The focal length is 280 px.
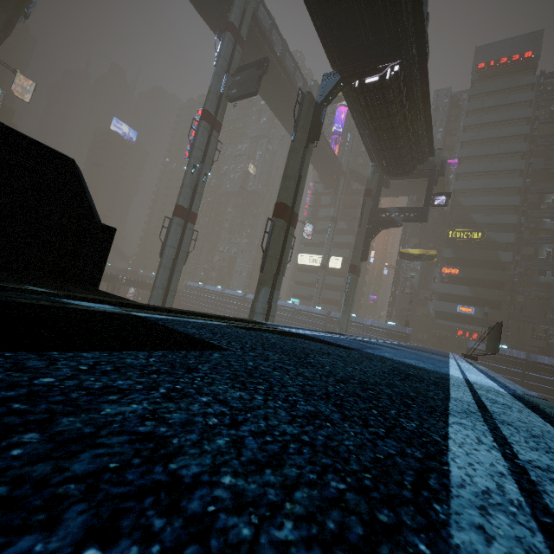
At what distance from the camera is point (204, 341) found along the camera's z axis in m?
2.23

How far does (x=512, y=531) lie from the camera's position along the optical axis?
65 centimetres

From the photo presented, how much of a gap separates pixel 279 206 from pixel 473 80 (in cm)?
5665

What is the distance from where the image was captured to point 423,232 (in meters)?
50.0

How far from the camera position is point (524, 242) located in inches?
1656

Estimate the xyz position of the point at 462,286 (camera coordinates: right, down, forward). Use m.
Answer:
(29.37, 1.44, 43.81)

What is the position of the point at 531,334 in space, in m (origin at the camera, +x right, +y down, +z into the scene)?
(37.32, 8.46, 40.69)

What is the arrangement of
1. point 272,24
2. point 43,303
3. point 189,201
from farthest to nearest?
point 272,24 → point 189,201 → point 43,303

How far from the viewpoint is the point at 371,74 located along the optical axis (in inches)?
690

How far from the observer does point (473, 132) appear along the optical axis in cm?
4778

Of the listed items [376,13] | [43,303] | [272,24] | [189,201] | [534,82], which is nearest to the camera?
[43,303]

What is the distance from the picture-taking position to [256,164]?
76062mm

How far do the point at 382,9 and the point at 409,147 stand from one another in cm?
1125

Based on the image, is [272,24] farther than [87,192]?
Yes

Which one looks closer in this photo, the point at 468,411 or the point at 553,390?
the point at 468,411

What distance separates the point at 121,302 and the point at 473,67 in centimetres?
7105

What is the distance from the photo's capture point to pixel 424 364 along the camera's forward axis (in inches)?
201

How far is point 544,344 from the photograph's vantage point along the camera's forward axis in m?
39.7

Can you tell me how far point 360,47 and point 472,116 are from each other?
45.6 meters

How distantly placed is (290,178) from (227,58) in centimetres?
1672

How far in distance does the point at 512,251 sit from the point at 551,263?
487 centimetres

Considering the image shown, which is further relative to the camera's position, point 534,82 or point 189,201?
point 534,82

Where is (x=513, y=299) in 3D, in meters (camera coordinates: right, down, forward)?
(34.91, 3.25, 40.84)
